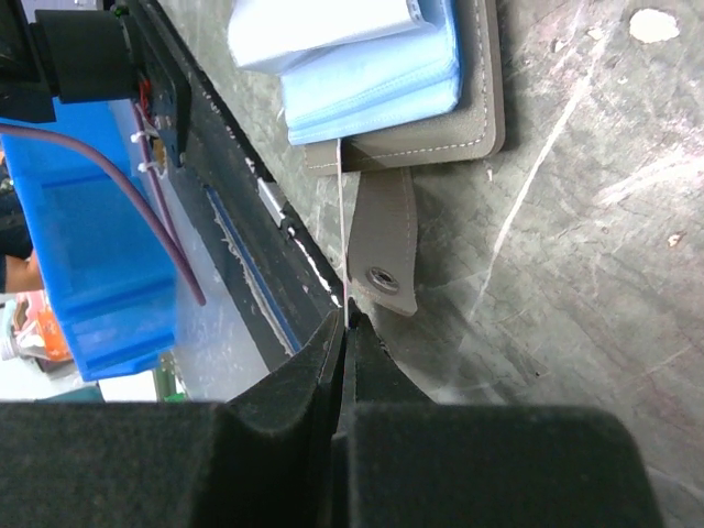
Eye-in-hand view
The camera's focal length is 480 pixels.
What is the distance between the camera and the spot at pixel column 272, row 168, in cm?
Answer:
23.4
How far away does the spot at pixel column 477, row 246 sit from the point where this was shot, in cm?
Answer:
13.0
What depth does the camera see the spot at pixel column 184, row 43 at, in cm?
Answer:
31.3
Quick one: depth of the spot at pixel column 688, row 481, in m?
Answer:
0.096
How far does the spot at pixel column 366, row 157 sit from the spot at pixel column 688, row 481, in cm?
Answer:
11.1
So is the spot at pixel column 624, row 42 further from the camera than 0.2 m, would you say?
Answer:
no
